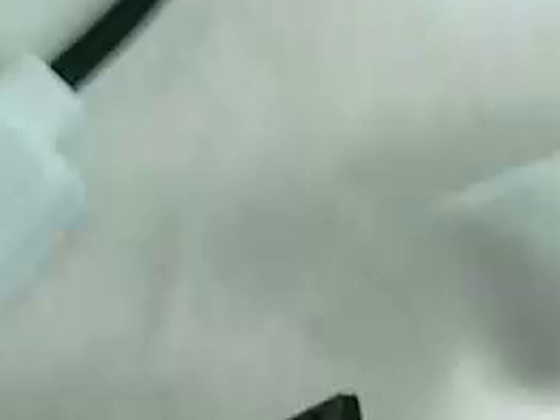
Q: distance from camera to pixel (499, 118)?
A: 14.8 cm
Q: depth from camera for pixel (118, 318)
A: 14.8 cm
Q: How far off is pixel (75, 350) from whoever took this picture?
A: 14.8 cm
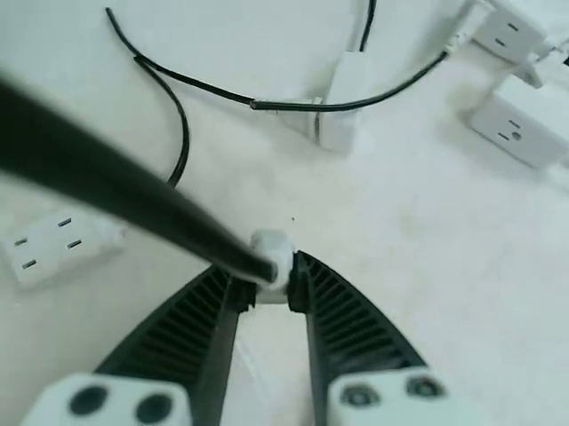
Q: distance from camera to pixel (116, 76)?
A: 25.0 cm
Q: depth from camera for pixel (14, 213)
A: 21.7 cm
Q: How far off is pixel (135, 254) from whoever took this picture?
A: 20.9 cm
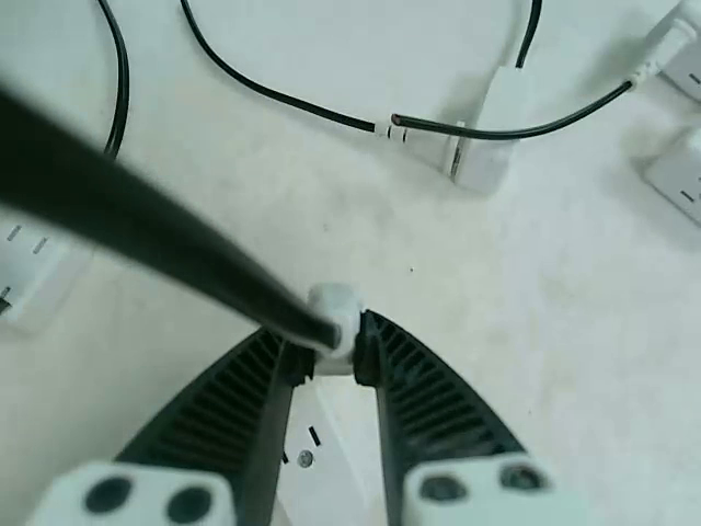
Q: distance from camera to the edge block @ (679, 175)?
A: 21.2 cm
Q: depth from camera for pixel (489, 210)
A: 22.3 cm
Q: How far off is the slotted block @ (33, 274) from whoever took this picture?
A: 18.5 cm
